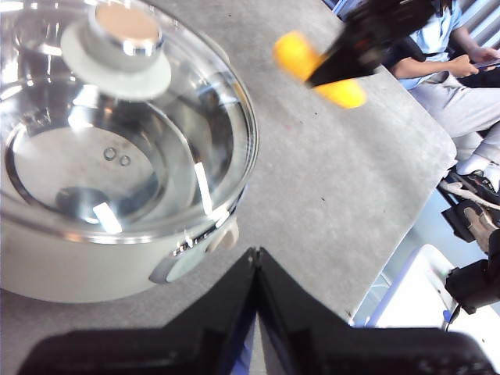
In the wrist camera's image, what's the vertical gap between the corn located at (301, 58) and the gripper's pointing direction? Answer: Up: 6.8 cm
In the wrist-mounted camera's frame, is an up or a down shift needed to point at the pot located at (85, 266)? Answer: Down
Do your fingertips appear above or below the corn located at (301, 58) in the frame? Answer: Below
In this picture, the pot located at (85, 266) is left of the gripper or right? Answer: Left
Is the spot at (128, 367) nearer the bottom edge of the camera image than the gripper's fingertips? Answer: Yes
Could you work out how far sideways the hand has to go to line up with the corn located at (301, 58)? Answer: Right: 5.3 cm
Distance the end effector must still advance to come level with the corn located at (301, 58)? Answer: 32.6 cm
